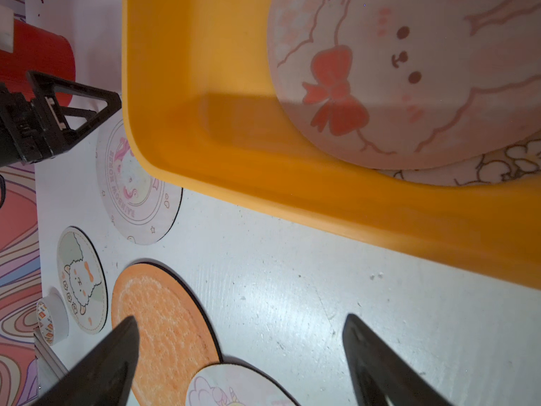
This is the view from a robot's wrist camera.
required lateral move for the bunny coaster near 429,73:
Right.
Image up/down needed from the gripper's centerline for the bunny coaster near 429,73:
Up.
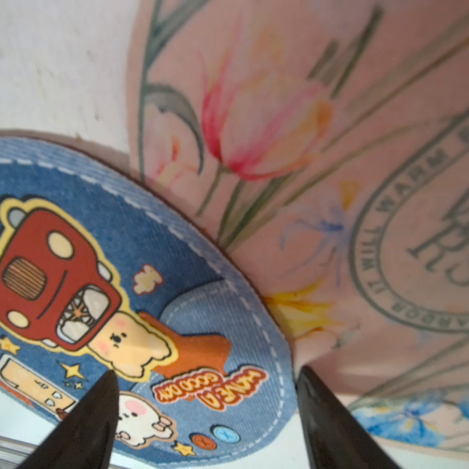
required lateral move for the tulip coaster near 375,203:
Right.
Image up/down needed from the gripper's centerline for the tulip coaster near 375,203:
Up.
